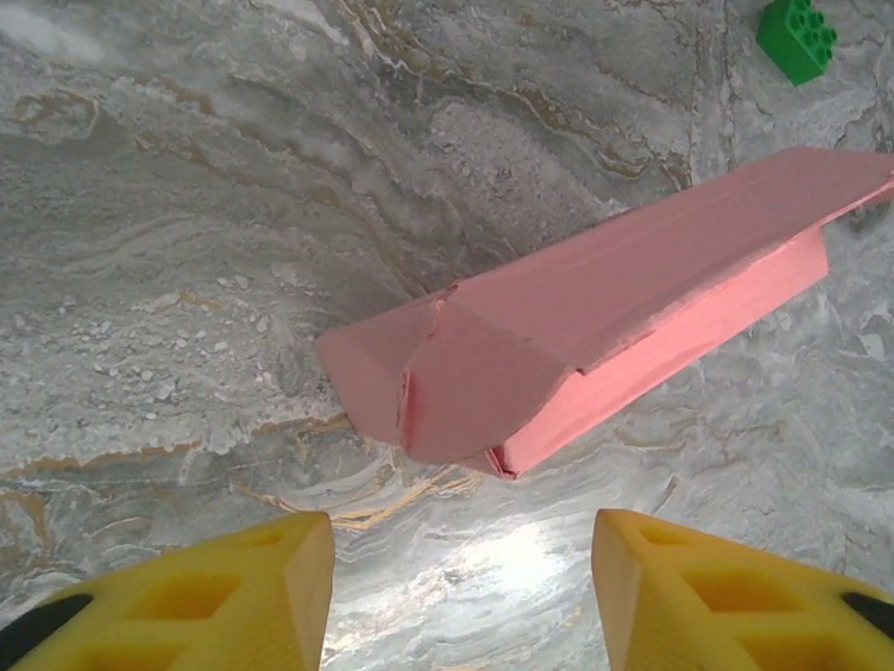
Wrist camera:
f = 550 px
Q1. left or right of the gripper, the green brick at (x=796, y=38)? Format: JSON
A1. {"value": "right"}

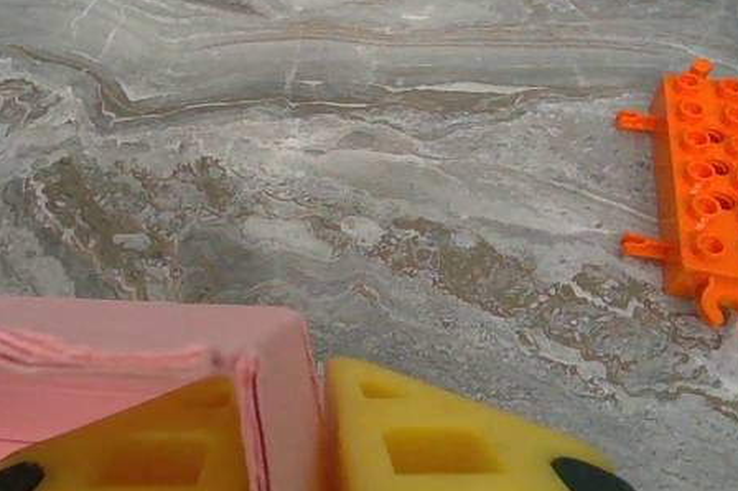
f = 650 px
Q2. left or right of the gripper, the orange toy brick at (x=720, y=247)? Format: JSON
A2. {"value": "right"}

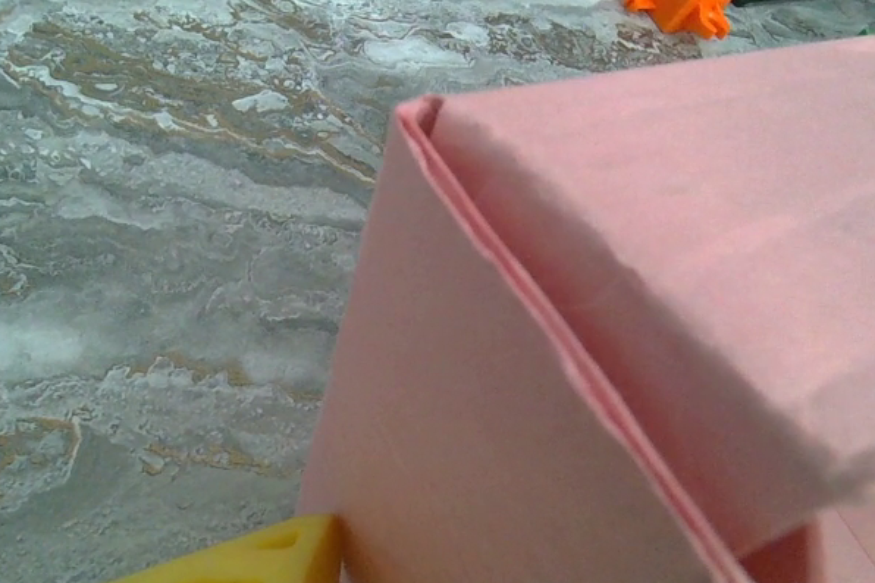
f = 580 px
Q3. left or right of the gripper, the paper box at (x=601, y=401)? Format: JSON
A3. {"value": "right"}

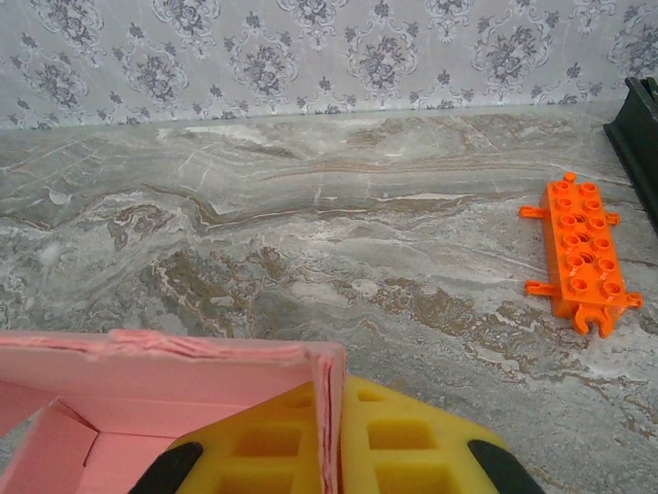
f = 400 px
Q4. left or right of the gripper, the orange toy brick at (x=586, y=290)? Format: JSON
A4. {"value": "right"}

